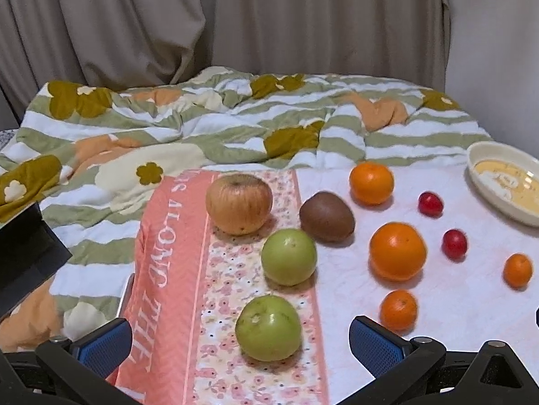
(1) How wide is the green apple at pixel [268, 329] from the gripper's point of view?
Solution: about 0.051 m
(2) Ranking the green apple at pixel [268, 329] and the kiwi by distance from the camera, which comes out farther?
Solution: the kiwi
